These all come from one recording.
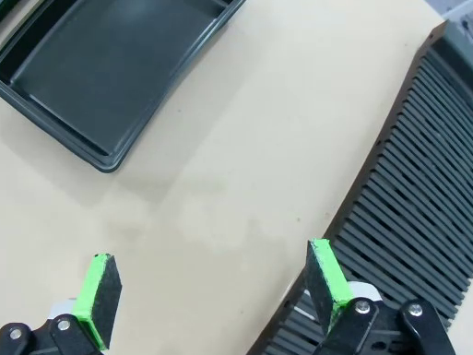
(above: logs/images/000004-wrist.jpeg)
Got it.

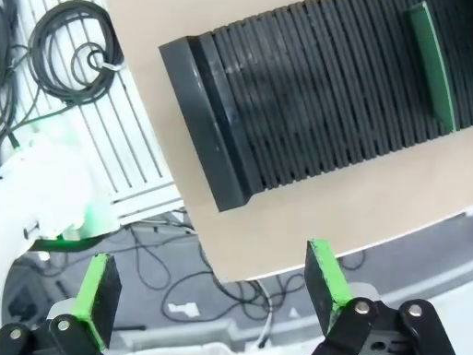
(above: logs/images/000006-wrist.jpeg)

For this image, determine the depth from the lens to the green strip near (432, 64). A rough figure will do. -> 11 inches.
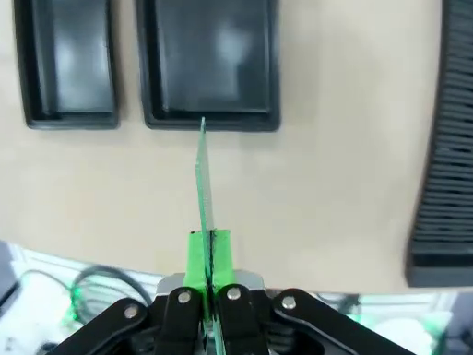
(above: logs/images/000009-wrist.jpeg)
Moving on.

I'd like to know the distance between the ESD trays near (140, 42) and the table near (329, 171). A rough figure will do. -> 9 inches.
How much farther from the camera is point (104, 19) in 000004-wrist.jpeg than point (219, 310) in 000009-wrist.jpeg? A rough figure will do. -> 6 inches.
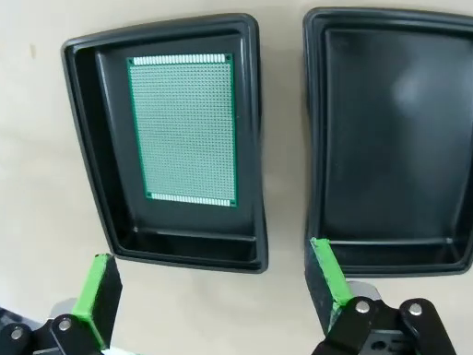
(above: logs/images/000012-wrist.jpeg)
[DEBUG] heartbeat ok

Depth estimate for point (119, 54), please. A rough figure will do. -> 9 inches.
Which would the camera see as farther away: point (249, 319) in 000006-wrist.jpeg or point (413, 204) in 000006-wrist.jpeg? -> Point (249, 319) in 000006-wrist.jpeg.
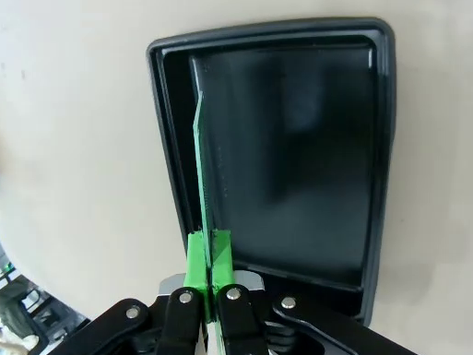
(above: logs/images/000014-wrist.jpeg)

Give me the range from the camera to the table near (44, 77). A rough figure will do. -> 12 inches.
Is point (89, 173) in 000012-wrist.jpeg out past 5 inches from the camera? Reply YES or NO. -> YES.
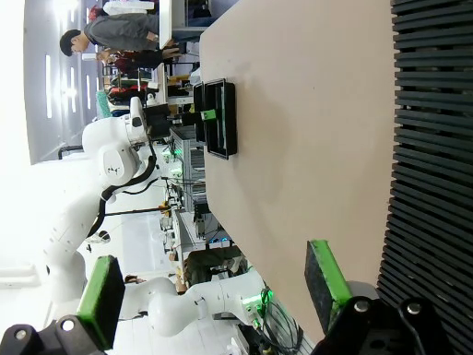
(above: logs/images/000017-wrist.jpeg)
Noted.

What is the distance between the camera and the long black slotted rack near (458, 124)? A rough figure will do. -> 8 inches.
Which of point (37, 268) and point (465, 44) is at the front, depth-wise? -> Point (465, 44).
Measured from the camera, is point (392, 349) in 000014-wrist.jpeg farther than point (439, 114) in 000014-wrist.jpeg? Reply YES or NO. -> NO.
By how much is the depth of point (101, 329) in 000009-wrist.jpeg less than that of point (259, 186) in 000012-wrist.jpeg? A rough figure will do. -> 5 inches.
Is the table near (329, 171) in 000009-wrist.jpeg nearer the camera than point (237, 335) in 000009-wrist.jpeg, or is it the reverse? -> Point (237, 335) in 000009-wrist.jpeg.
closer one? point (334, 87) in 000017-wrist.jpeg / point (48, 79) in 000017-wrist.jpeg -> Point (334, 87) in 000017-wrist.jpeg.
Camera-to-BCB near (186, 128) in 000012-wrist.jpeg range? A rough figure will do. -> 10 inches.
